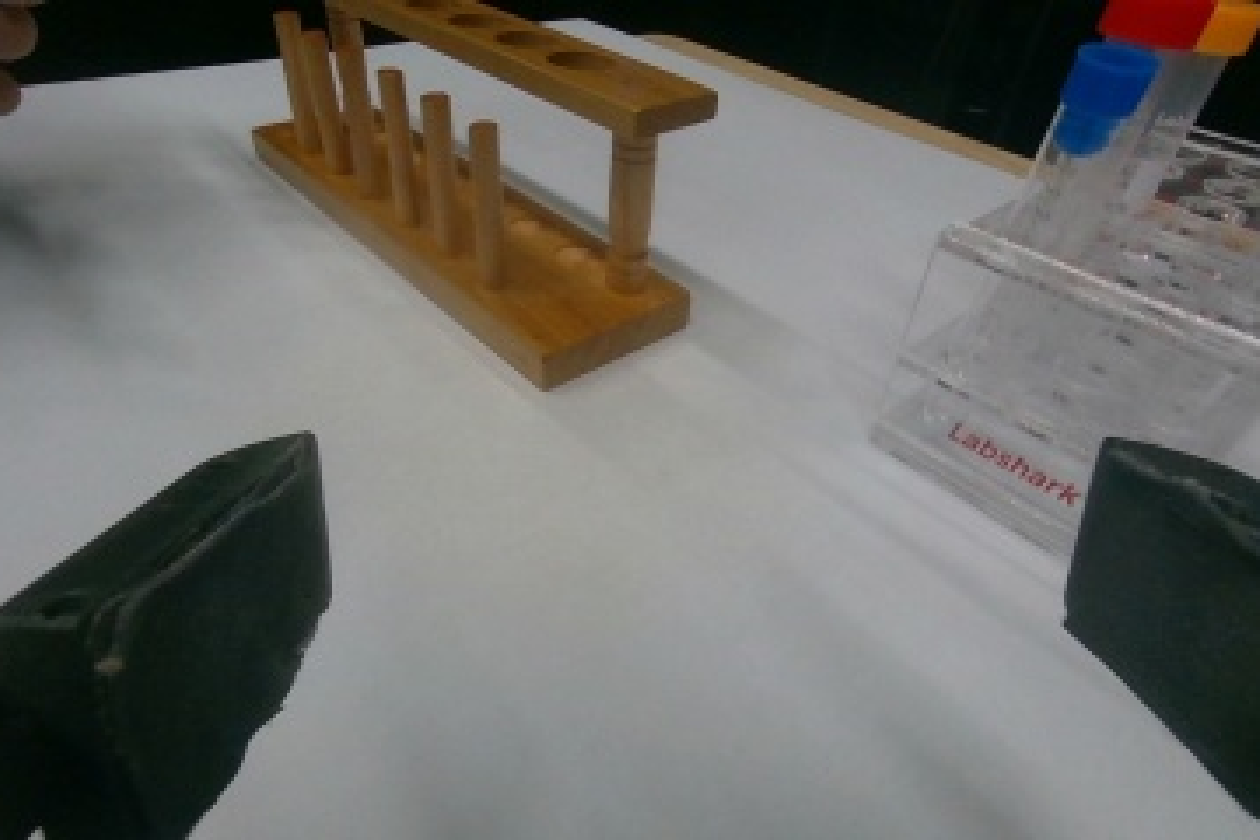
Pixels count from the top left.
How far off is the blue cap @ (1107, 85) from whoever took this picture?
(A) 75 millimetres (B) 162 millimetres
B
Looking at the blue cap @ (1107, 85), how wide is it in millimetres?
15 millimetres
